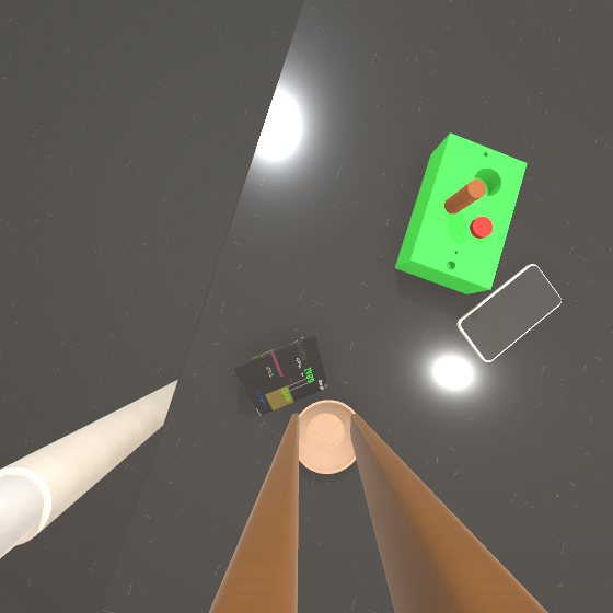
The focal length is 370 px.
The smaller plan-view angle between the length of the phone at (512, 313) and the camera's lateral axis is 37°.
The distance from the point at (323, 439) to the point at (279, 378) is 11.3 cm.
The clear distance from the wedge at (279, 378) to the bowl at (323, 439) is 2.0 cm.
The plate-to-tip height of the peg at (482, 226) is 0.8 cm.
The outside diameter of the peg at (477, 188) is 2.2 cm.
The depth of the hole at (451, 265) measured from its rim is 1.3 cm.
